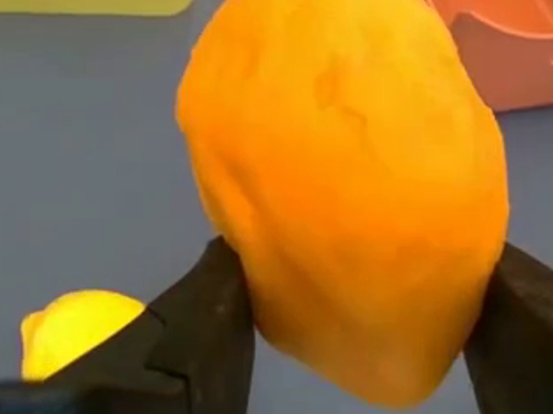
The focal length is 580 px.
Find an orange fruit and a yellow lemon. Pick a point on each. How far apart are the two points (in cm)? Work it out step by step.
Orange fruit: pixel (337, 122), depth ≈ 7.9 cm
Yellow lemon: pixel (81, 319), depth ≈ 20.3 cm
Difference in the image plane ≈ 9.9 cm
Depth difference = 20.3 - 7.9 = 12.4 cm
Total distance = sqrt(difference in the image plane^2 + depth difference^2) = sqrt(9.9^2 + 12.4^2) = 15.9 cm
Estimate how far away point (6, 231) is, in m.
0.268
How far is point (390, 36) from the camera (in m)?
0.081
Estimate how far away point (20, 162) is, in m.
0.291
